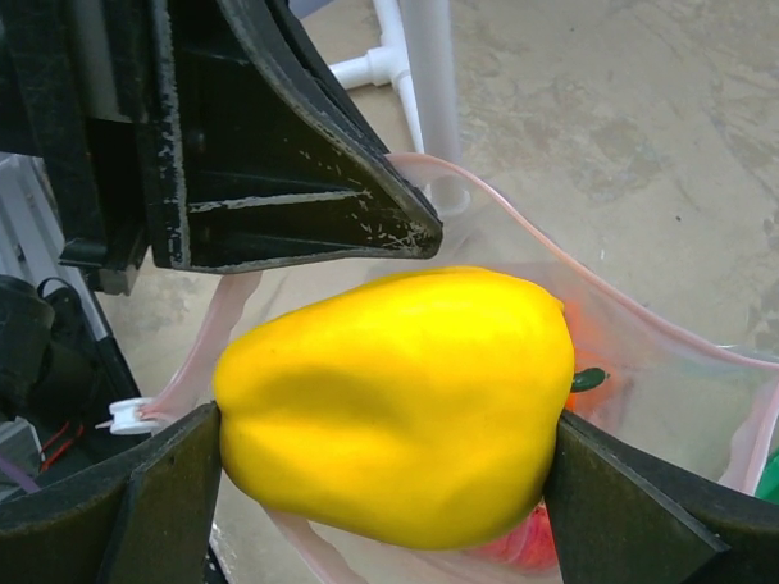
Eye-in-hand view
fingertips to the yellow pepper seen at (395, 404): 3.3 cm.
